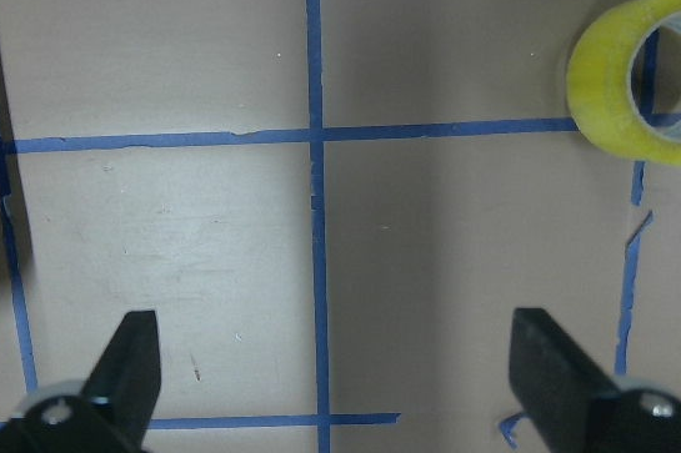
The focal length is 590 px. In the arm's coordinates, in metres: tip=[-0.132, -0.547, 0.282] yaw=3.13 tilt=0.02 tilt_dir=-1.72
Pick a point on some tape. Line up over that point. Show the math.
Tape: at (620, 90)
Spot straight below the gripper: (314, 162)
Gap right in the image: about 0.187 m
Gap up in the image: about 0.051 m
Image right, in the arm's axes = (cos(yaw), sin(yaw)) = (cos(3.13), sin(3.13)) = (-1.000, 0.012)
Image up, in the arm's axes = (-sin(yaw), cos(yaw)) = (-0.012, -1.000)
Move = gap right * image right + gap up * image up = 0.187 * (-1.000, 0.012) + 0.051 * (-0.012, -1.000) = (-0.188, -0.049) m
Target = tip + move = (-0.132, -0.547) + (-0.188, -0.049) = (-0.320, -0.596) m
Distance to move = sqrt((-0.188)^2 + (-0.049)^2) = 0.194 m
Lined up already (within 0.02 m)? 0.194 >= 0.02, so no
